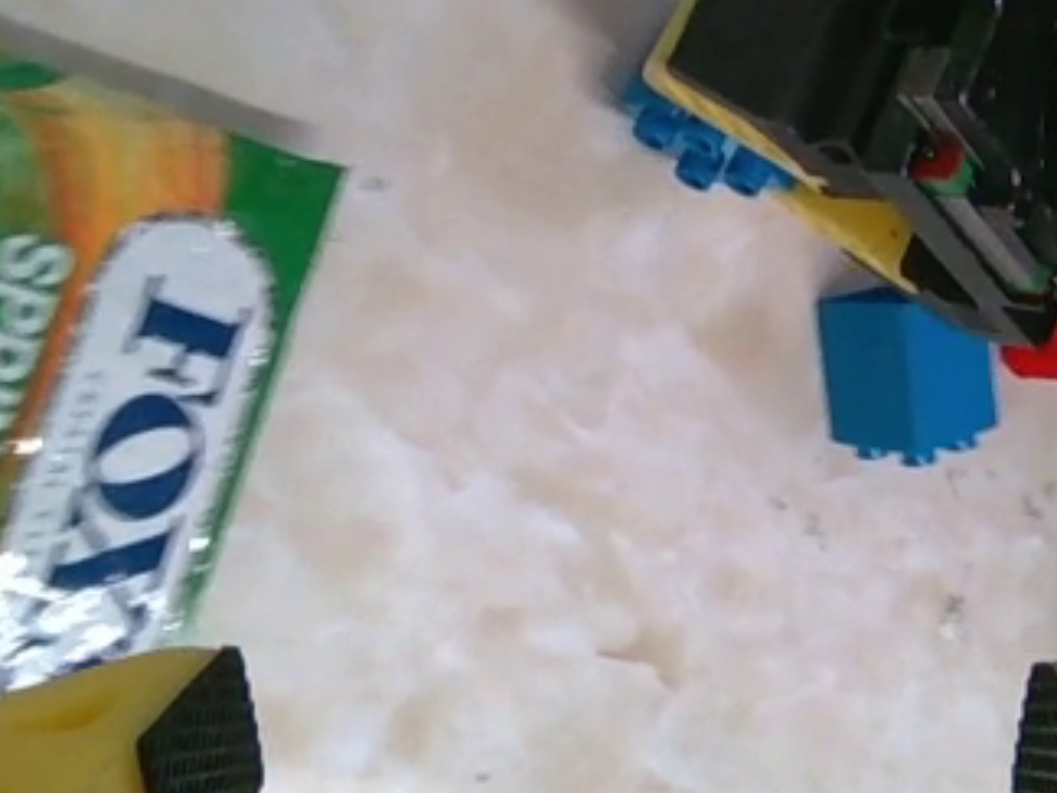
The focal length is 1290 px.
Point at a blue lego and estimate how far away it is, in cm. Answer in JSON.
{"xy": [905, 376], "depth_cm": 31.9}
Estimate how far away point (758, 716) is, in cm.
32.9
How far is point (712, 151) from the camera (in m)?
0.278
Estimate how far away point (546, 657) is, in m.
0.291
